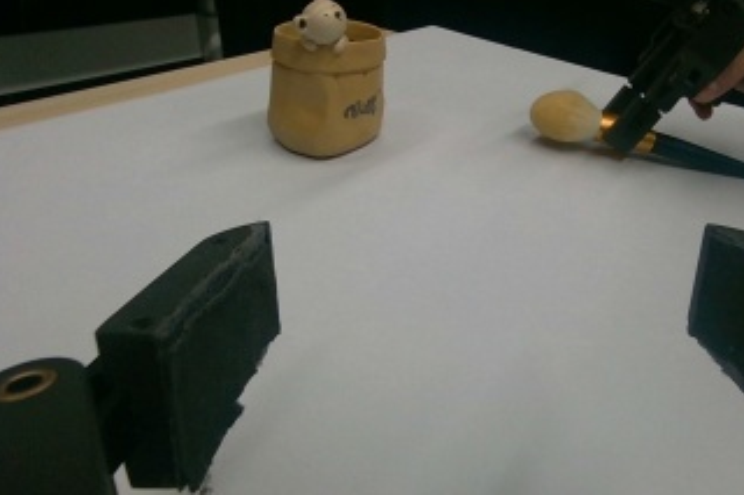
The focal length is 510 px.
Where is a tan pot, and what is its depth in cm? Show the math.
Pixel: (326, 96)
Endpoints: (271, 86), (383, 90)
Size in pixels = sqrt((383 - 271)**2 + (90 - 86)**2) = 112 px
True size ~ 7.5 cm
Depth = focal length * true size / size in pixels = 510 * 7.5 / 112 = 34.2 cm
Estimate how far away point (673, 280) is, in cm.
28.0
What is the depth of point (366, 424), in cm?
18.7
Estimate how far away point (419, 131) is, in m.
0.41
